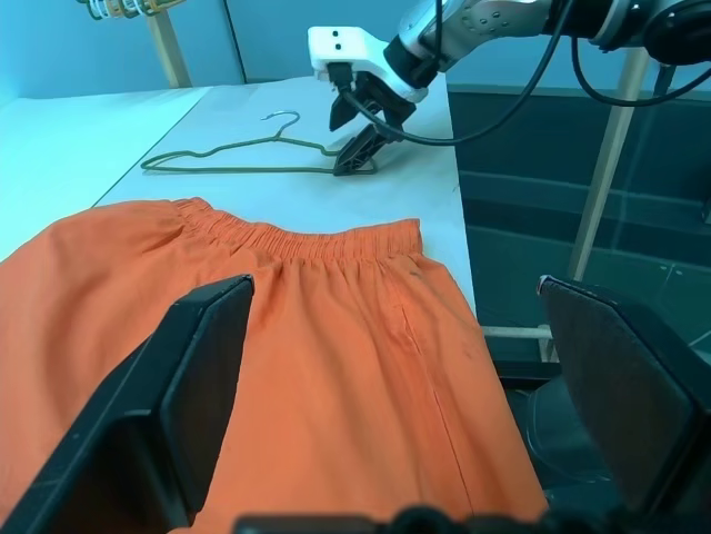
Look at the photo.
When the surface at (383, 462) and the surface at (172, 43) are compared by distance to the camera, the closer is the surface at (383, 462).
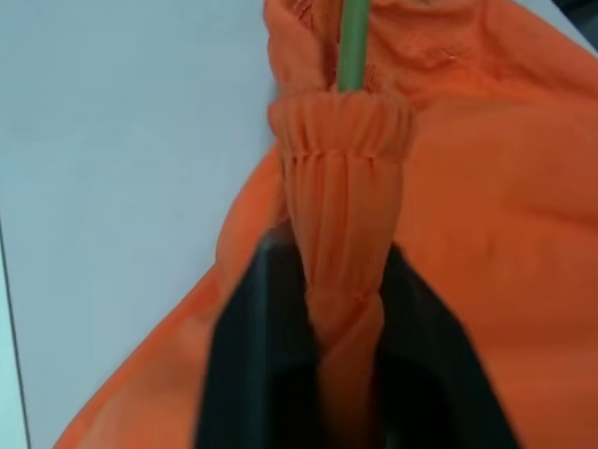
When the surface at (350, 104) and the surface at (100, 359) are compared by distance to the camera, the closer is the surface at (350, 104).
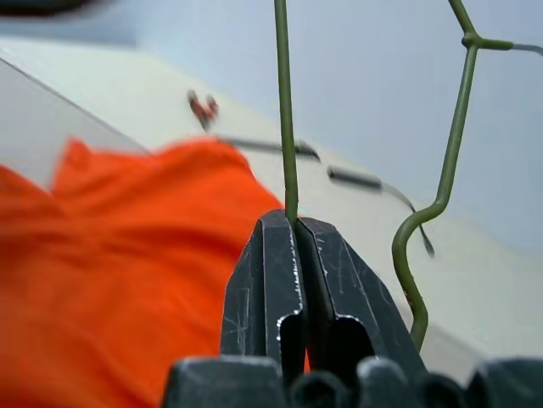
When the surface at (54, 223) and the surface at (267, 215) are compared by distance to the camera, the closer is the surface at (267, 215).
